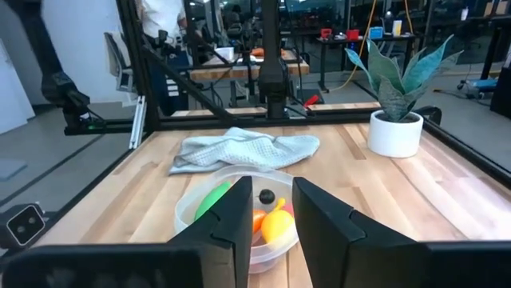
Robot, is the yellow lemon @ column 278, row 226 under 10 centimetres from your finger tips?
nope
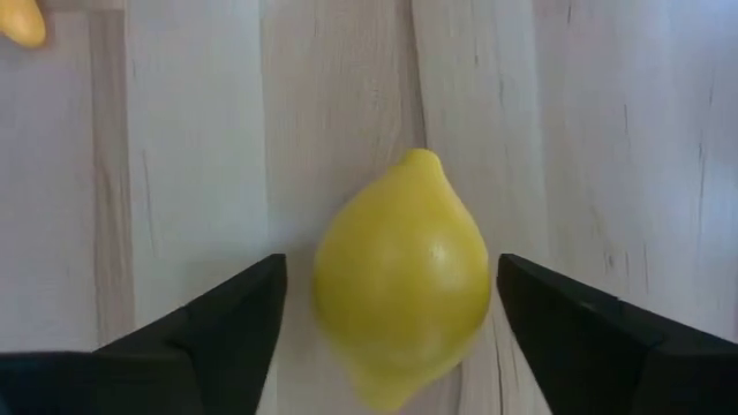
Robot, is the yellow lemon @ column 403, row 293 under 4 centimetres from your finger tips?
yep
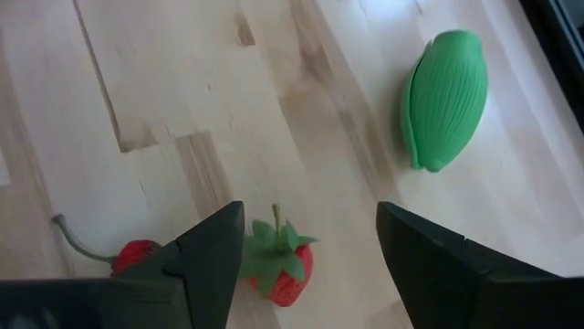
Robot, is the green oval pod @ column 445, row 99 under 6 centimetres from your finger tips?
nope
